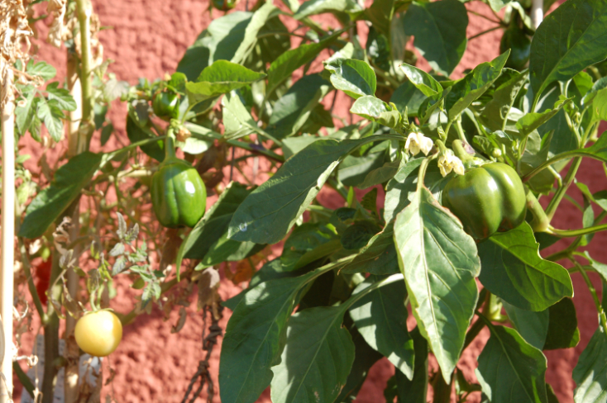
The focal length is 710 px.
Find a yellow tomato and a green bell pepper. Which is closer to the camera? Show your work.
Yellow tomato: pixel (98, 333), depth ≈ 79.3 cm
Green bell pepper: pixel (486, 199), depth ≈ 59.4 cm
Comparison: 59.4 < 79.3
Answer: green bell pepper
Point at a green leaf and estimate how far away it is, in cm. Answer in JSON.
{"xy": [437, 274], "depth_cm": 55.4}
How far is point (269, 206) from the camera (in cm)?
66.7
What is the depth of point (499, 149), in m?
0.677
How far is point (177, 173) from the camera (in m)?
0.777
